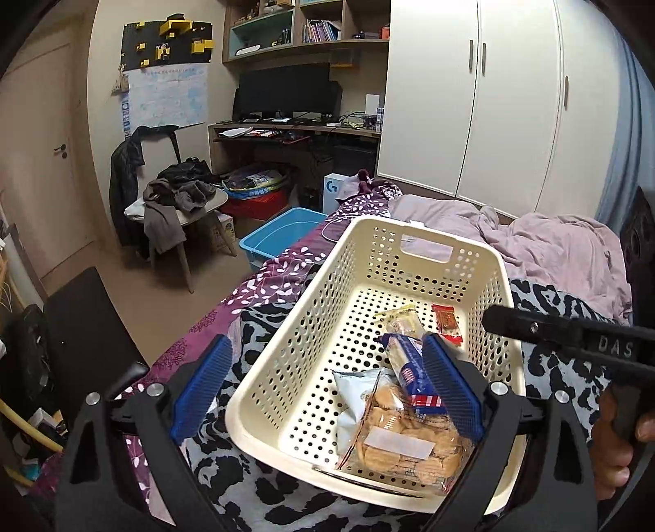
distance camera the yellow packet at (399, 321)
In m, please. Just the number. 0.279
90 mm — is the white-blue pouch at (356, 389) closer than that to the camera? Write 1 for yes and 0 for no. 0
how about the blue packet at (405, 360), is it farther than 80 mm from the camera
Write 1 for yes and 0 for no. 1
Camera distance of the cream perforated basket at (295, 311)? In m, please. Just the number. 0.192
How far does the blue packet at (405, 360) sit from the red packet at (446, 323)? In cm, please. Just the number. 13.8
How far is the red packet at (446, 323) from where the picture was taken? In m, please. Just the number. 0.300
